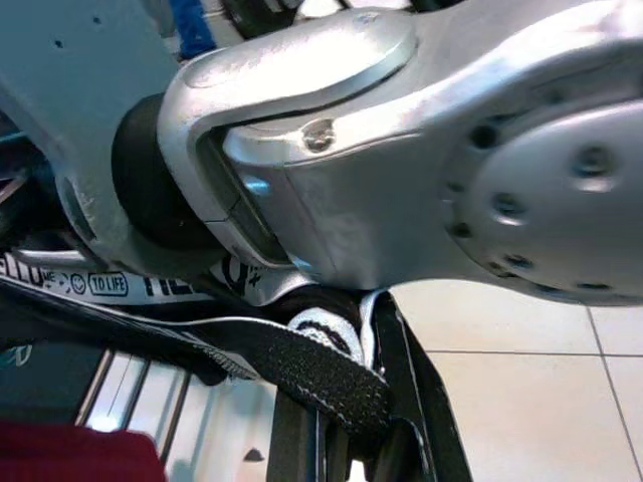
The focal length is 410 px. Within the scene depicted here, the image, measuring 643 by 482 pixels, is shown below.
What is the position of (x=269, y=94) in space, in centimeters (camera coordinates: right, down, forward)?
(-1.1, -2.8, 7.8)

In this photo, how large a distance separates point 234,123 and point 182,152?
1.3 centimetres

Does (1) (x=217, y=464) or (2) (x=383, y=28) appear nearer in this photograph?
(2) (x=383, y=28)

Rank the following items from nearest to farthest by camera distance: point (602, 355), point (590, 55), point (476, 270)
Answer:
point (590, 55) < point (476, 270) < point (602, 355)

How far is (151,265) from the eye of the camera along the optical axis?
0.348 ft

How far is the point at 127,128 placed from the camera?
96 millimetres

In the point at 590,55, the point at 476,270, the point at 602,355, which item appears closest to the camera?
the point at 590,55

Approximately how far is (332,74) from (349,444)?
6.5 centimetres

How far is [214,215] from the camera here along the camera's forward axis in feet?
0.305

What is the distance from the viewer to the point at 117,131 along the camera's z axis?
0.316ft

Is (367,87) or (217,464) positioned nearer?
(367,87)

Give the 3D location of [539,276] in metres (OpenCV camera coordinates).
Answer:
(0.043, 0.007, 0.082)

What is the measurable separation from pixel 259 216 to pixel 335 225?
20 mm

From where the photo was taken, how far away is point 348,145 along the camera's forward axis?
72mm

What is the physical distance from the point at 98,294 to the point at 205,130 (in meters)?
0.092

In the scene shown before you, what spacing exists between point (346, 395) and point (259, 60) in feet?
0.224

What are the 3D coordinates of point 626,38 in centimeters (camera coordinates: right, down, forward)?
(4.8, -3.3, 6.5)

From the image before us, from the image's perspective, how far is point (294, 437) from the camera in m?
0.067

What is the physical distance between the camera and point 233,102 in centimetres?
8.0

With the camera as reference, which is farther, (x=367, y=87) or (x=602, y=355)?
(x=602, y=355)

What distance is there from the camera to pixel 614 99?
0.069 m

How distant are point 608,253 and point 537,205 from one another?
0.017 meters

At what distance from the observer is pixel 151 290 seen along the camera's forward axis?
5.22 inches
